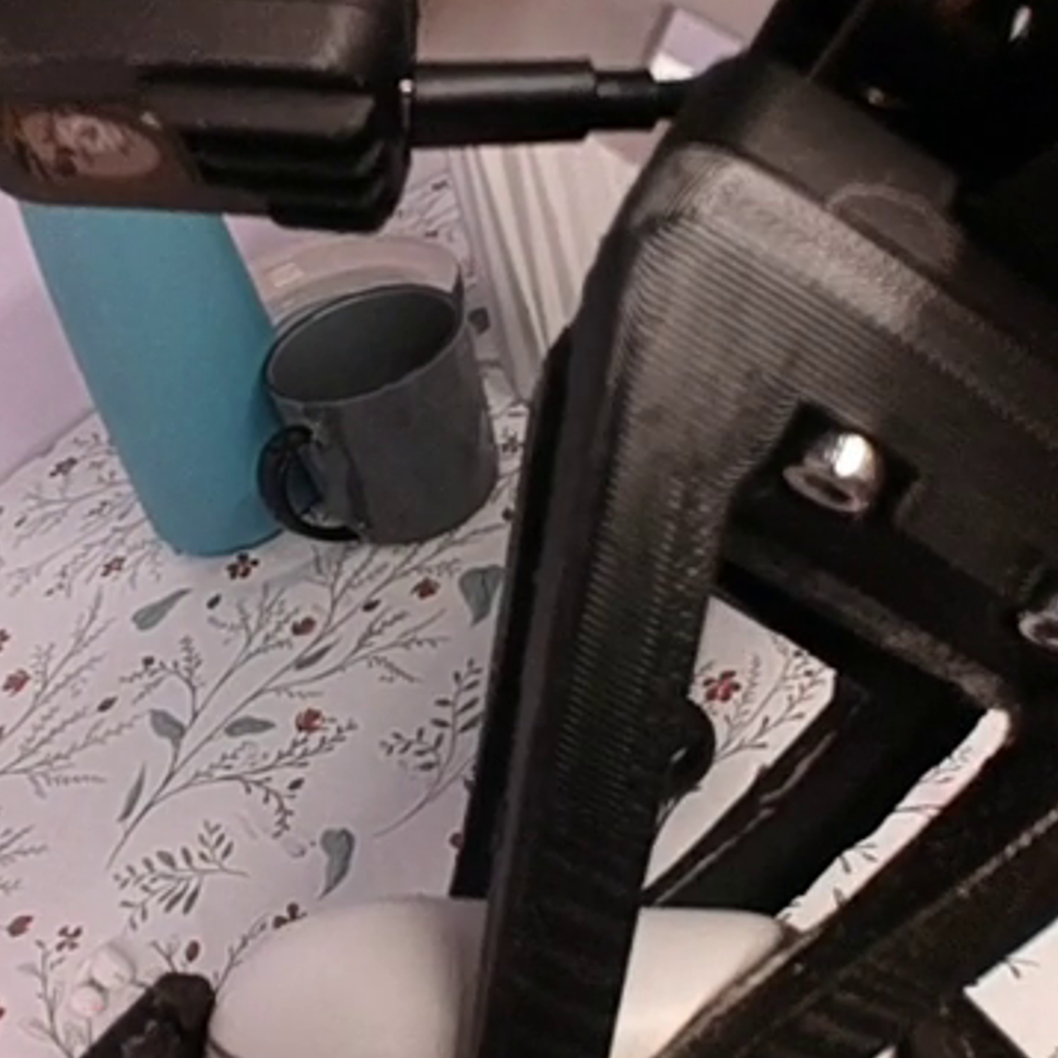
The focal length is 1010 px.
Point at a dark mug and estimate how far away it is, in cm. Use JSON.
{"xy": [376, 447], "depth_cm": 40.5}
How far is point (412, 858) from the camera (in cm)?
32.9
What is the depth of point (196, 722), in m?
0.40
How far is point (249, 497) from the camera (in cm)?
44.9
